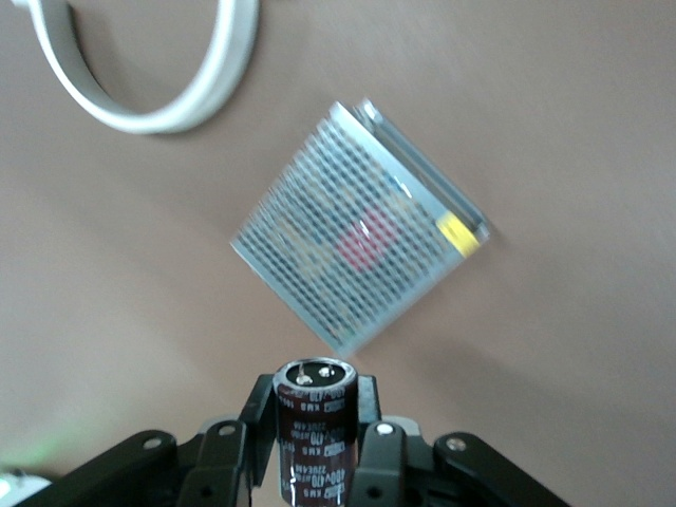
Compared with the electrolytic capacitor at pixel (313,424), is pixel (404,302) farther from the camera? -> yep
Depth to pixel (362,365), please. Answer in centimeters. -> about 29.2 centimeters
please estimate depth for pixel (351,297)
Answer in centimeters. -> about 23.8 centimeters
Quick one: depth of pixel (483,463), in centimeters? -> about 10.1 centimeters
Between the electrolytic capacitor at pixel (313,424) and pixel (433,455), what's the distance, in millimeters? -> about 41 millimeters
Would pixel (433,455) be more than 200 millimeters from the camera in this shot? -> nope
